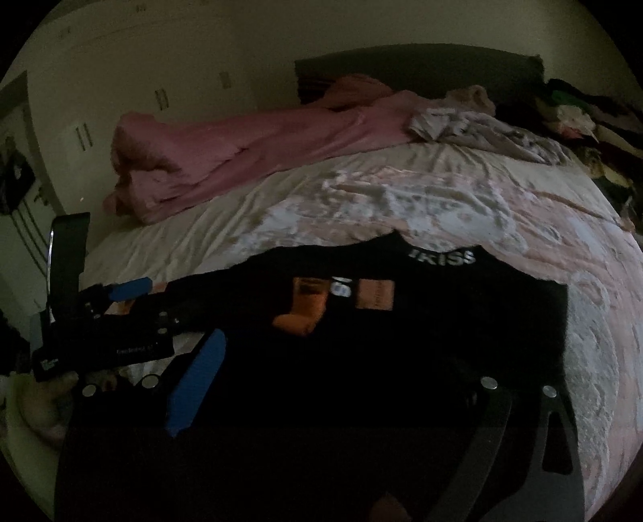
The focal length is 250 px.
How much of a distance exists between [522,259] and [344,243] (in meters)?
0.288

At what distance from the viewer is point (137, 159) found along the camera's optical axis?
22.66 inches

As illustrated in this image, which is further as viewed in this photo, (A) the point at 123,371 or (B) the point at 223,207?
(B) the point at 223,207

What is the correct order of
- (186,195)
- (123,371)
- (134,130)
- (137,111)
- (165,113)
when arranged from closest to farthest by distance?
(123,371)
(134,130)
(186,195)
(137,111)
(165,113)

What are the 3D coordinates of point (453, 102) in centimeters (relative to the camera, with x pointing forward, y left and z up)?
(114.9, -84.6, 101.9)

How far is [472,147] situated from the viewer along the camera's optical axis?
0.704 meters

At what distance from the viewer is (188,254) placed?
0.488 meters

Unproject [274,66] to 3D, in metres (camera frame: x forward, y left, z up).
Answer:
(1.927, 0.466, 2.055)

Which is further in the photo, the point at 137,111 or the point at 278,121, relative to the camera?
the point at 137,111

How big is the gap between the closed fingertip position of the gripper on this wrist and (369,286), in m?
0.175

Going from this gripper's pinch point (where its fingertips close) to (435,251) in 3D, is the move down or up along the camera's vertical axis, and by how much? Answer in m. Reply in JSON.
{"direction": "up", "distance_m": 0.053}

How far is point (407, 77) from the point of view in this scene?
1.351 m

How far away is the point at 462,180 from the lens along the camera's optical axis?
50.3 cm

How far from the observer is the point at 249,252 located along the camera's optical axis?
424 millimetres

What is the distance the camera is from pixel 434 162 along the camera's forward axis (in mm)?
631

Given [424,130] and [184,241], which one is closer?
[184,241]

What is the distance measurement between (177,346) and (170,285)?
0.496ft

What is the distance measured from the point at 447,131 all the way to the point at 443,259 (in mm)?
777

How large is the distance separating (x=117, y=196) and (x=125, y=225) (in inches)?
7.17

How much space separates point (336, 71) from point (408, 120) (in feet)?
4.315

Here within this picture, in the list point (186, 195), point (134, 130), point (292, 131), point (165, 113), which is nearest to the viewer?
point (134, 130)

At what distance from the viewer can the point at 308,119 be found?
88.9 cm

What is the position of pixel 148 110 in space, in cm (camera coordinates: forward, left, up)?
(141.8, 145.5, 130.5)

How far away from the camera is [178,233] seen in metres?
0.600

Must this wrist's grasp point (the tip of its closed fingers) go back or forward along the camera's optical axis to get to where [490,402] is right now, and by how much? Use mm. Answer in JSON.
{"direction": "back", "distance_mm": 73}

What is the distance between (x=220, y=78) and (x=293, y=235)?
101.66 inches

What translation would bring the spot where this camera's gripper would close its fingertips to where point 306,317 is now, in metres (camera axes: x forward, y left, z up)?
(0.136, 0.015, -0.022)
